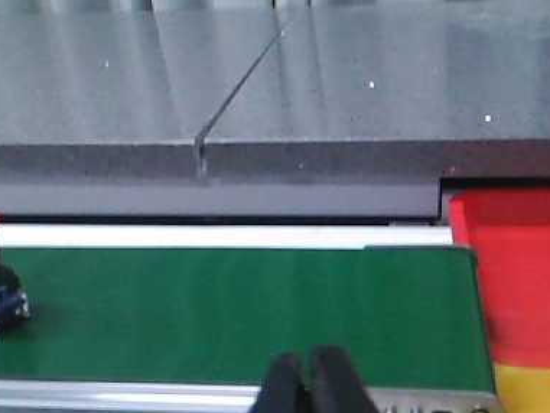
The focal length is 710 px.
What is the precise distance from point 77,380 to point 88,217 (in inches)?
13.75

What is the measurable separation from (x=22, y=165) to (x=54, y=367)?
0.332 m

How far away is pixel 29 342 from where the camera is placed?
0.448 meters

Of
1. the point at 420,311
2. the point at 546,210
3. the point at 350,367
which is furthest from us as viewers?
the point at 546,210

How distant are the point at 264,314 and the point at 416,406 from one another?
0.118 m

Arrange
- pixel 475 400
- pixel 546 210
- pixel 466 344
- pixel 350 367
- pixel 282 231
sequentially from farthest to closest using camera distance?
pixel 282 231, pixel 546 210, pixel 466 344, pixel 475 400, pixel 350 367

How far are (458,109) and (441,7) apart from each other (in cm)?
48.8

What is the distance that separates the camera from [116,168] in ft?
2.261

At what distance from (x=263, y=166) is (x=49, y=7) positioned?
0.872 metres

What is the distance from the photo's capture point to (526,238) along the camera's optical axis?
0.629 metres

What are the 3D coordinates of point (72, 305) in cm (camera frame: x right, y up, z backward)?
(-13.5, -6.6, -48.2)

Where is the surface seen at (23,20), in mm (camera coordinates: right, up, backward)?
(-436, 323, -1264)

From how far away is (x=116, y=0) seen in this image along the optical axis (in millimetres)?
1315

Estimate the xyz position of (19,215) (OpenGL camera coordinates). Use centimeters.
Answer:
(-26.6, -1.0, -75.3)

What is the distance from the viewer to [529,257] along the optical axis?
1.976 ft

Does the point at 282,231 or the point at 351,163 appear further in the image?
the point at 282,231

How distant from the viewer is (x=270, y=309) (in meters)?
0.457

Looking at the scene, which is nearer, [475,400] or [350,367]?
[350,367]

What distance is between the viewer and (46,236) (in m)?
0.730

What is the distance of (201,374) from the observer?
408 millimetres

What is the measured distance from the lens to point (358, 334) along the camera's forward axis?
0.427m

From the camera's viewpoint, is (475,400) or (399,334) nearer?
(475,400)

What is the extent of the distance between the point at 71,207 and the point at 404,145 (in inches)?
13.59
